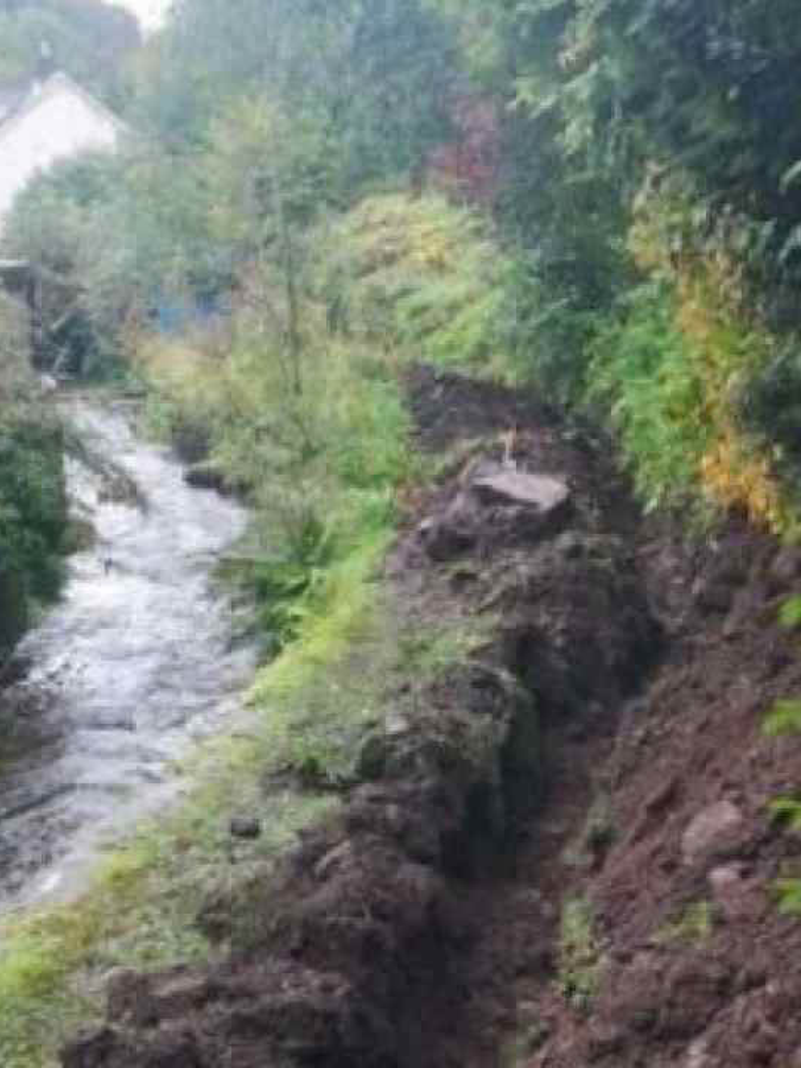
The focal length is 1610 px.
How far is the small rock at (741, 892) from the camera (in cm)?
566.0
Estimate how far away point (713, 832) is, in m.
6.320
